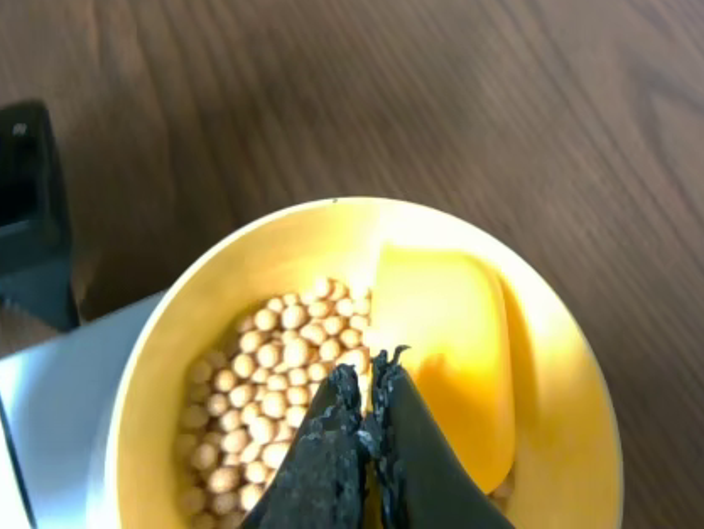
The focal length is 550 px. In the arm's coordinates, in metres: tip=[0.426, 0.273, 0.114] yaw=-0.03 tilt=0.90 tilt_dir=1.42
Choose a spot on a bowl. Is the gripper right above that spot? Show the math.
Bowl: at (316, 240)
Spot straight below the gripper: (296, 460)
Error right in the image ≈ -0.003 m
Error up in the image ≈ 0.052 m
Image right, in the arm's axes = (cos(yaw), sin(yaw)) = (cos(-0.03), sin(-0.03)) = (1.000, -0.030)
Image up, in the arm's axes = (-sin(yaw), cos(yaw)) = (0.030, 1.000)
Move = error right × image right + error up × image up = -0.003 × (1.000, -0.030) + 0.052 × (0.030, 1.000) = (-0.001, 0.052) m
New position = tip + move = (0.426, 0.273) + (-0.001, 0.052) = (0.425, 0.325) m
Length of the move = √((-0.001)² + 0.052²) = 0.052 m
Lined up (within 0.02 m)? 0.052 ≥ 0.02, so no
